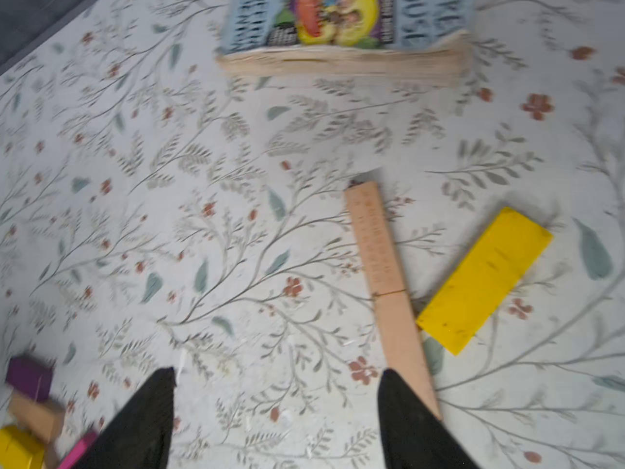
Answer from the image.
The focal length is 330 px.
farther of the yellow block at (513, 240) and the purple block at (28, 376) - the purple block
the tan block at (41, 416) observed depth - 34.6cm
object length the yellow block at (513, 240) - 9.0cm
